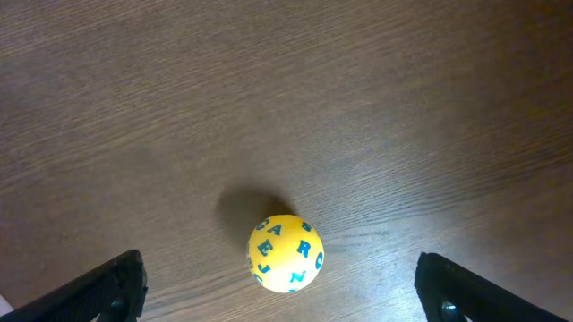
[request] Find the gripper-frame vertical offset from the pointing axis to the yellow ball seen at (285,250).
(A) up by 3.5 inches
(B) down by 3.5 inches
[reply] B
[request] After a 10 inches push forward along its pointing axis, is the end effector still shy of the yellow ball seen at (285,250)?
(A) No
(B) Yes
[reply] A
